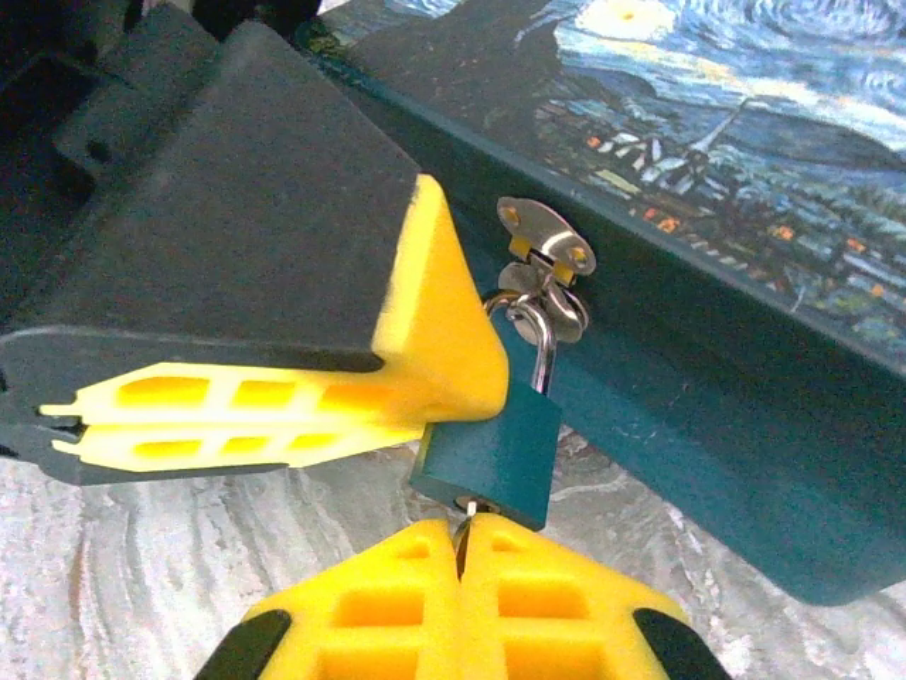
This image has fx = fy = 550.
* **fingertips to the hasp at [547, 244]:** 16 millimetres right, then 44 millimetres up, then 32 millimetres forward.
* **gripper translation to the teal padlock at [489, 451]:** 5 millimetres right, then 15 millimetres up, then 8 millimetres forward.
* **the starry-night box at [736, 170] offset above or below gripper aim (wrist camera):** 58 millimetres up.
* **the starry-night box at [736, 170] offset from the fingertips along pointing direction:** 27 millimetres.
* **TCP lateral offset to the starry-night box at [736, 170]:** 47 millimetres right.
